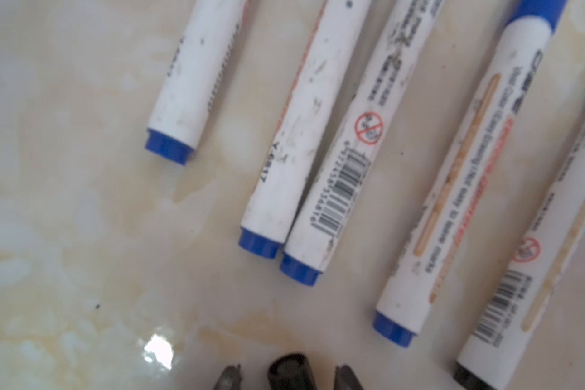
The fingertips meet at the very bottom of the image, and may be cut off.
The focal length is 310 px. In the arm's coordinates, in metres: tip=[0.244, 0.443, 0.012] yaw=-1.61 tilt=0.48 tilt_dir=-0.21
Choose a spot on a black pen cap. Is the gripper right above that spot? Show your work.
Black pen cap: at (291, 376)
Spot straight below the gripper: (283, 384)
Gap right in the picture ≈ 0.002 m
Gap up in the picture ≈ 0.005 m
Picture right, in the arm's axes = (cos(yaw), sin(yaw)) = (cos(-1.61), sin(-1.61)) = (-0.039, -0.999)
Picture up, in the arm's axes = (-sin(yaw), cos(yaw)) = (0.999, -0.039)
Move = gap right * picture right + gap up * picture up = 0.002 * (-0.039, -0.999) + 0.005 * (0.999, -0.039) = (0.005, -0.002) m
Target = tip + move = (0.244, 0.443) + (0.005, -0.002) = (0.249, 0.441) m
Length of the move = sqrt(0.005^2 + (-0.002)^2) = 0.005 m
Lined up (within 0.02 m)? 0.005 < 0.02, so yes
